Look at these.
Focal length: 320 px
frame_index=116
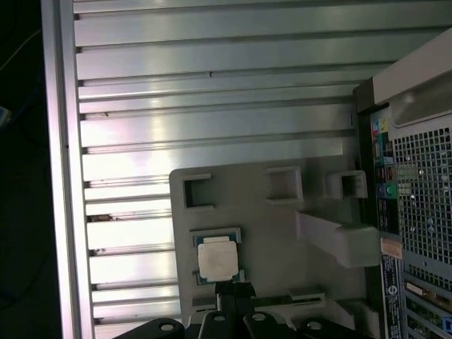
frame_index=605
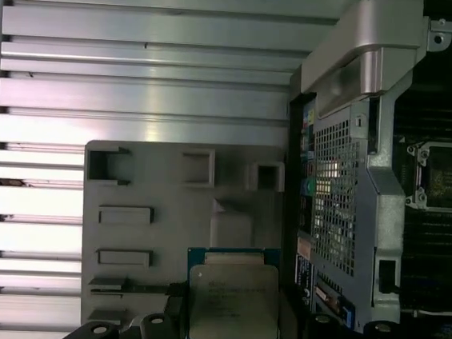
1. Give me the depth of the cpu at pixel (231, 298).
14 cm
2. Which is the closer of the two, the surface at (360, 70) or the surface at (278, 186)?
the surface at (360, 70)
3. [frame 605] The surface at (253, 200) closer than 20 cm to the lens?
no
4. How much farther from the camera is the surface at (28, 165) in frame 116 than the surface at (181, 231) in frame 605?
79 cm
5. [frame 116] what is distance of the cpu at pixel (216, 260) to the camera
35 cm
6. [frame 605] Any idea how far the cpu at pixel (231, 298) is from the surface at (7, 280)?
32 cm
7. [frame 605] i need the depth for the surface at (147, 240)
34 cm
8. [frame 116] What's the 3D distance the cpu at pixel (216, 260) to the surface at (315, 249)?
12 cm
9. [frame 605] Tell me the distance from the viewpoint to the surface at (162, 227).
34 cm
